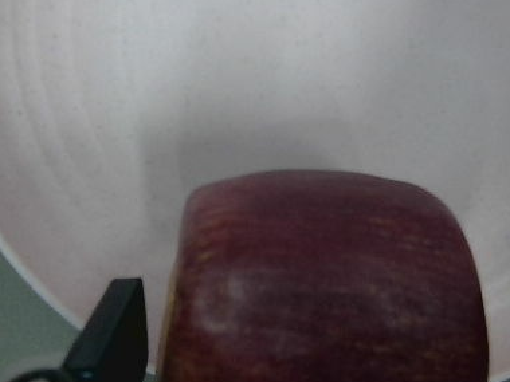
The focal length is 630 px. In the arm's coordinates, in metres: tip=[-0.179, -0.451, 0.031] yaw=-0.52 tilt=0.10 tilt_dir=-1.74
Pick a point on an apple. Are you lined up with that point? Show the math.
Apple: pixel (325, 339)
Going straight down, the gripper lands at: (332, 294)
Offset right in the image ≈ -0.005 m
Offset up in the image ≈ 0.017 m (measured parallel to the ground, though from here the point appears below the landing spot)
Image right, in the arm's axes = (cos(yaw), sin(yaw)) = (cos(-0.52), sin(-0.52)) = (0.868, -0.497)
Image up, in the arm's axes = (-sin(yaw), cos(yaw)) = (0.497, 0.868)
Move = offset right × image right + offset up × image up = -0.005 × (0.868, -0.497) + 0.017 × (0.497, 0.868) = (0.004, 0.017) m
Goal = tip + move = (-0.179, -0.451) + (0.004, 0.017) = (-0.175, -0.434) m
Length of the move = √(0.004² + 0.017²) = 0.017 m
Lined up (within 0.02 m)? 0.017 < 0.02, so yes
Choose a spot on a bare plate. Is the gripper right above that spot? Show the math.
Bare plate: pixel (167, 10)
Going straight down, the gripper lands at: (332, 294)
Offset right in the image ≈ -0.041 m
Offset up in the image ≈ 0.069 m
Image right, in the arm's axes = (cos(yaw), sin(yaw)) = (cos(-0.52), sin(-0.52)) = (0.868, -0.497)
Image up, in the arm's axes = (-sin(yaw), cos(yaw)) = (0.497, 0.868)
Move = offset right × image right + offset up × image up = -0.041 × (0.868, -0.497) + 0.069 × (0.497, 0.868) = (-0.001, 0.080) m
Goal = tip + move = (-0.179, -0.451) + (-0.001, 0.080) = (-0.180, -0.371) m
Length of the move = √((-0.001)² + 0.080²) = 0.080 m
Lined up (within 0.02 m)? 0.080 ≥ 0.02, so no
